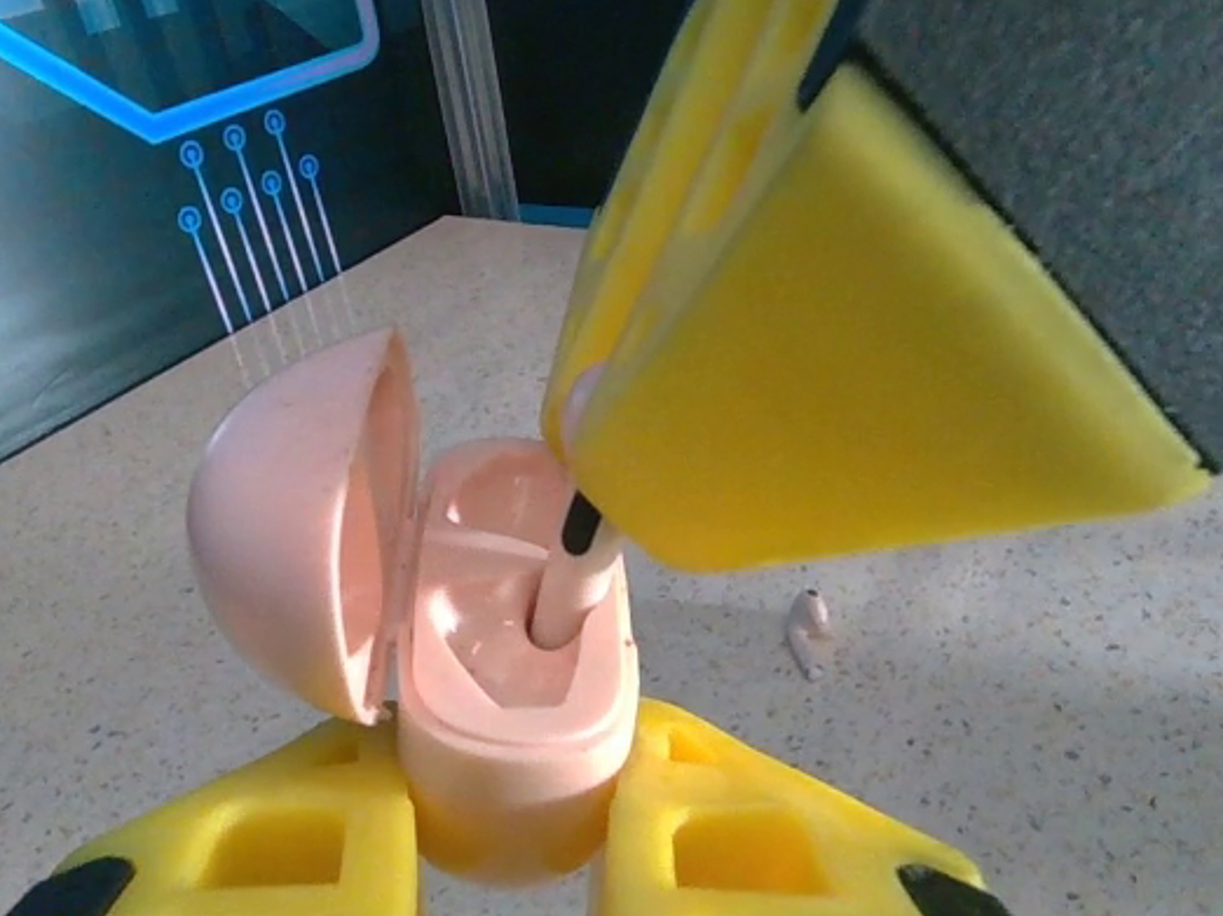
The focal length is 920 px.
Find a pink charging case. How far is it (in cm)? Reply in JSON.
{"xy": [336, 565], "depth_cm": 6.4}
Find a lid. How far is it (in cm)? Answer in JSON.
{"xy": [303, 483], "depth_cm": 7.1}
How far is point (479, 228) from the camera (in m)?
0.76
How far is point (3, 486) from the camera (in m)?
0.53
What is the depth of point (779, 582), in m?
0.35
